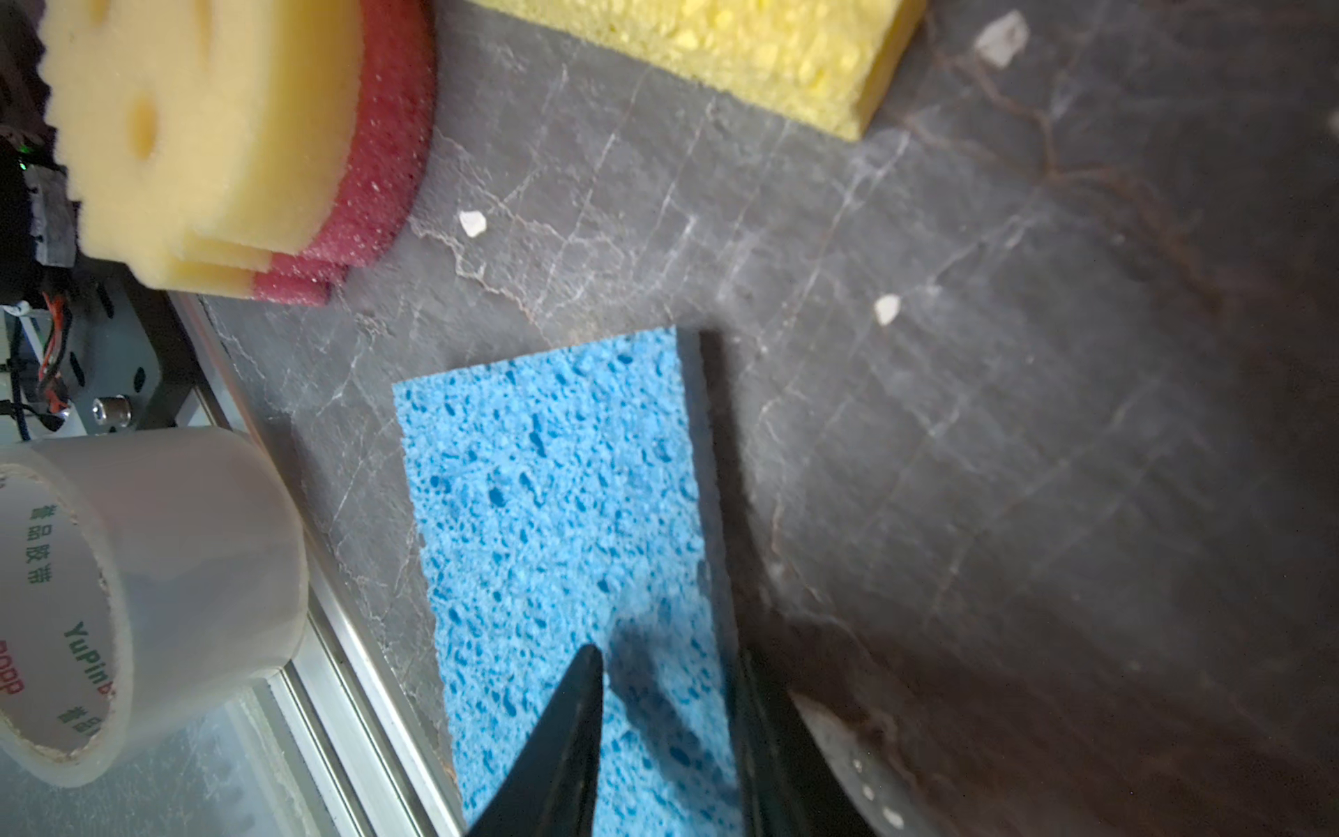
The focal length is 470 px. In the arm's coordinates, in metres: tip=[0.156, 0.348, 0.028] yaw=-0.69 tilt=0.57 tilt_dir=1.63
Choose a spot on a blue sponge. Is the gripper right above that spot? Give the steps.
Blue sponge: pixel (551, 472)
Where the gripper would land: (662, 677)
Offset right in the image: about -0.023 m
Offset up in the image: about 0.038 m
Image right, in the arm's axes = (cos(yaw), sin(yaw)) = (cos(-0.69), sin(-0.69)) = (0.771, -0.637)
Image up, in the arm's axes = (-sin(yaw), cos(yaw)) = (0.637, 0.771)
Move = offset right * image right + offset up * image up = -0.023 * (0.771, -0.637) + 0.038 * (0.637, 0.771) = (0.006, 0.044) m
Target = tip + move = (0.156, 0.348) + (0.006, 0.044) = (0.162, 0.392) m
Distance to move = sqrt(0.006^2 + 0.044^2) = 0.044 m
Lined up (within 0.02 m)? 0.044 >= 0.02, so no
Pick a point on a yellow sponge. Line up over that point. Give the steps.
Yellow sponge: pixel (806, 59)
Where the gripper would land: (662, 677)
Offset right in the image: about 0.026 m
Offset up in the image: about 0.103 m
Image right, in the arm's axes = (cos(yaw), sin(yaw)) = (cos(-0.69), sin(-0.69)) = (0.771, -0.637)
Image up, in the arm's axes = (-sin(yaw), cos(yaw)) = (0.637, 0.771)
Move = offset right * image right + offset up * image up = 0.026 * (0.771, -0.637) + 0.103 * (0.637, 0.771) = (0.086, 0.063) m
Target = tip + move = (0.156, 0.348) + (0.086, 0.063) = (0.242, 0.411) m
Distance to move = sqrt(0.086^2 + 0.063^2) = 0.107 m
Lined up already (within 0.02 m)? 0.107 >= 0.02, so no
